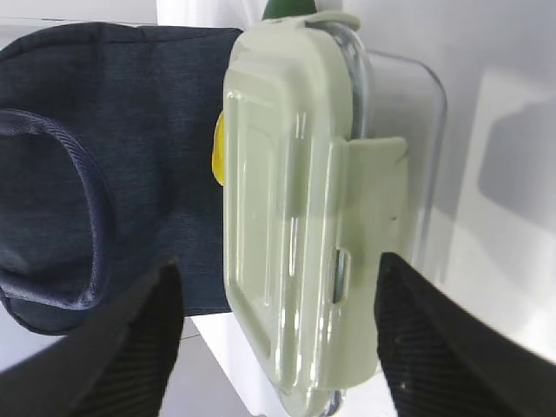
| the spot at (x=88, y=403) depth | 65 millimetres |
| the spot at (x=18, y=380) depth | 65 millimetres |
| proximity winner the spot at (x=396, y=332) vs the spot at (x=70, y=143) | The spot at (x=396, y=332) |
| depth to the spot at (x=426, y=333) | 85 millimetres |
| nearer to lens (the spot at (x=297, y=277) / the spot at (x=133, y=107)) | The spot at (x=297, y=277) |
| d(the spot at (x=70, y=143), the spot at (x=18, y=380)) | 223 millimetres |
